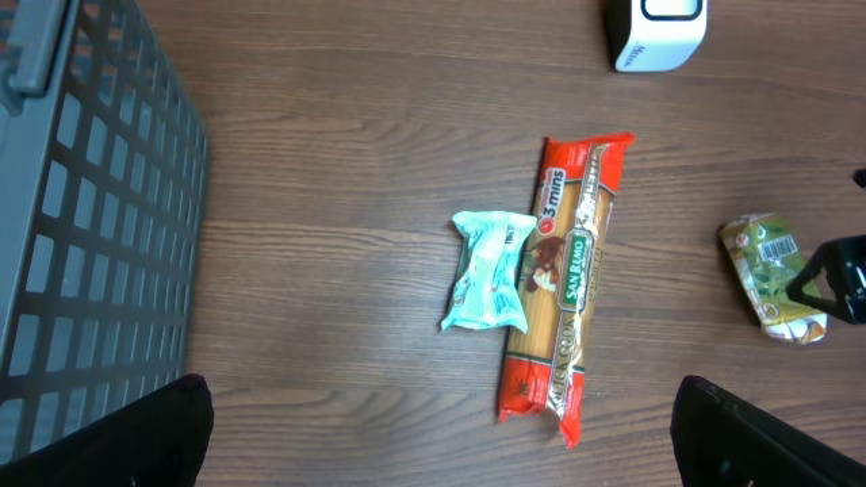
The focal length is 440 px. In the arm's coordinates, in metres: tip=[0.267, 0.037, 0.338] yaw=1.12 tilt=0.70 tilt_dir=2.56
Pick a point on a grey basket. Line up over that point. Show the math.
Grey basket: at (106, 167)
Going straight down, the gripper lands at: (395, 360)
Gap right in the image ~ -0.178 m
Gap up in the image ~ 0.114 m
Image right, in the arm's axes = (cos(yaw), sin(yaw)) = (cos(1.12), sin(1.12)) = (0.436, 0.900)
Image up, in the arm's axes = (-sin(yaw), cos(yaw)) = (-0.900, 0.436)
Move = gap right * image right + gap up * image up = -0.178 * (0.436, 0.900) + 0.114 * (-0.900, 0.436) = (-0.180, -0.110) m
New position = tip + move = (0.267, 0.037) + (-0.180, -0.110) = (0.087, -0.073) m
Distance to move = sqrt((-0.180)**2 + (-0.110)**2) = 0.211 m
Lined up before moving (within 0.02 m)? 0.211 >= 0.02, so no
